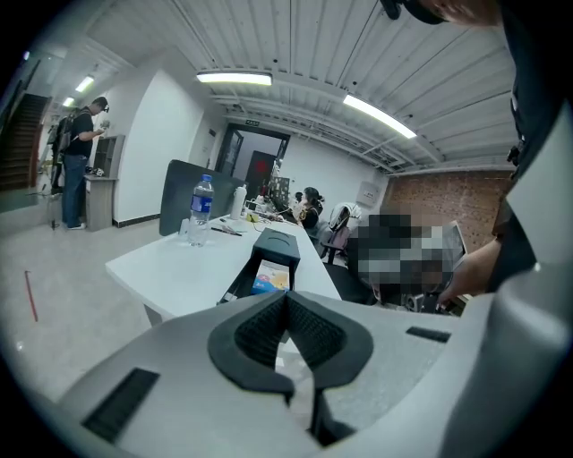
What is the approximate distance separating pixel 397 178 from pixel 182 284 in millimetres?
4798

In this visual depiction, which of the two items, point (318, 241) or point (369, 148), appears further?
point (369, 148)

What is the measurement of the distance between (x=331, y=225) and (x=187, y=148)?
3.121 meters

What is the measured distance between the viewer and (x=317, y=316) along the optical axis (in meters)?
0.067

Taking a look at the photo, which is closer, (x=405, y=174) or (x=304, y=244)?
(x=304, y=244)

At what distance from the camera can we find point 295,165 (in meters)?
3.610

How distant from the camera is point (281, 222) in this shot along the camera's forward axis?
3.970 ft

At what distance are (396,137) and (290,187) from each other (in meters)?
2.786

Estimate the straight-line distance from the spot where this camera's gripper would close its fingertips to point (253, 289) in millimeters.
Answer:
208

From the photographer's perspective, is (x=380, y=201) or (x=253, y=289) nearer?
(x=253, y=289)

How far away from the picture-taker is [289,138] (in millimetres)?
3440

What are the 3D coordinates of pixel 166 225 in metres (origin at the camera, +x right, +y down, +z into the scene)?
(-0.372, -0.004, 0.335)

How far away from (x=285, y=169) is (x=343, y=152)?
177.8cm

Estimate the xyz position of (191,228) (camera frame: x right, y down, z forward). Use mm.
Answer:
(-299, 4, 372)

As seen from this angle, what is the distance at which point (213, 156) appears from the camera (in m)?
3.250

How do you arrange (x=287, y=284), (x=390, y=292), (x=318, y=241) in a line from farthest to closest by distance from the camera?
1. (x=318, y=241)
2. (x=287, y=284)
3. (x=390, y=292)

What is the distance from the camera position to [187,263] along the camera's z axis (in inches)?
12.07

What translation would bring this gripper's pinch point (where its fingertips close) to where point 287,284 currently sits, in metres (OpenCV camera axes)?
(-0.005, 0.091, 0.217)

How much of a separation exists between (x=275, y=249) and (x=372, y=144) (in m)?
3.447

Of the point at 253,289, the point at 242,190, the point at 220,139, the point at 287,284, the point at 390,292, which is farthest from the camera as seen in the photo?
the point at 220,139

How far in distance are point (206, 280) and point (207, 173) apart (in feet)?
1.312

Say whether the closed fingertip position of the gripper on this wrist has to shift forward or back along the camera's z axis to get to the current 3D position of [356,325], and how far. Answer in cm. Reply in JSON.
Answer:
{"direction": "back", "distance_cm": 6.1}

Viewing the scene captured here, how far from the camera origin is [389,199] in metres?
3.339

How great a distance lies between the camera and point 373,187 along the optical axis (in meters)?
3.611

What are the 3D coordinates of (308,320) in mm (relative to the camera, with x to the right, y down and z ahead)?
(14, 58, 74)

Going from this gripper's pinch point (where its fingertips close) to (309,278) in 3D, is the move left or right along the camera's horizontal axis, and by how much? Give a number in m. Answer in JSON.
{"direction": "right", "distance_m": 0.068}

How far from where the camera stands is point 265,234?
0.511m
